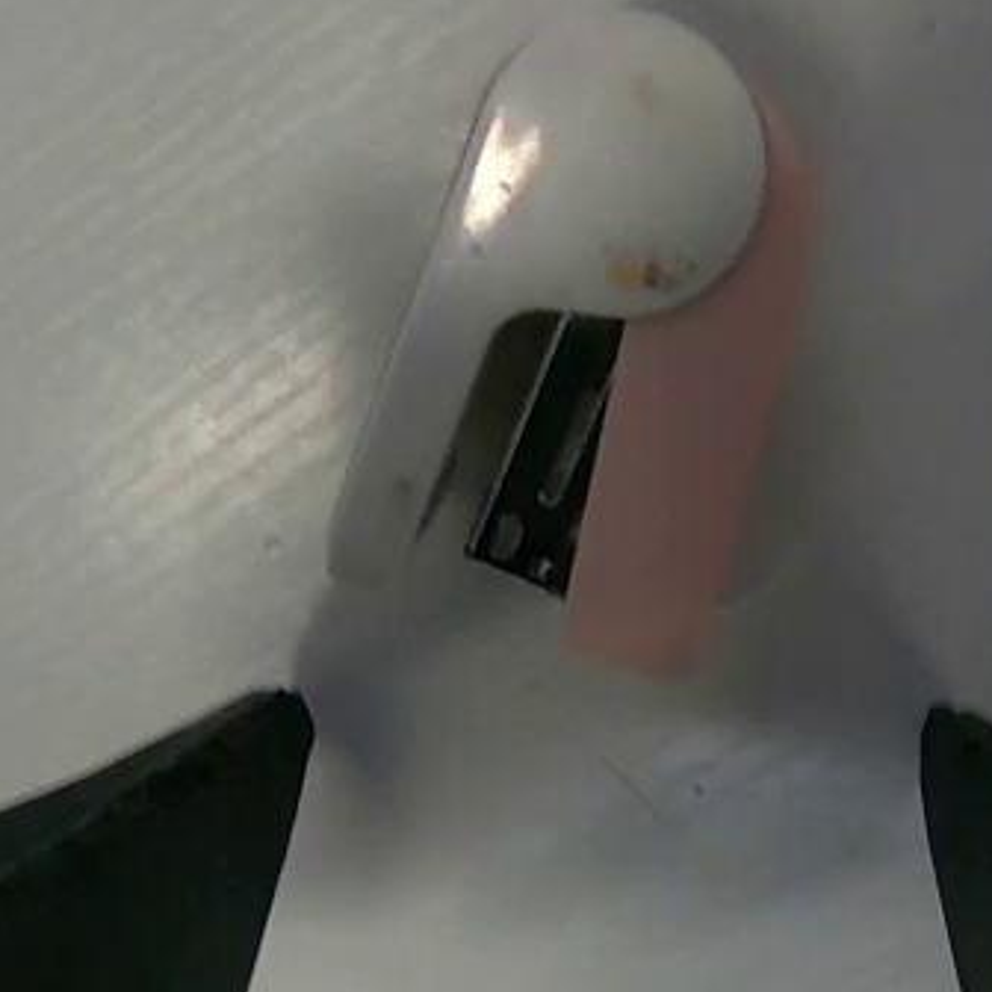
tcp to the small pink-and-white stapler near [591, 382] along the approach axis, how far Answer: 0.8 cm
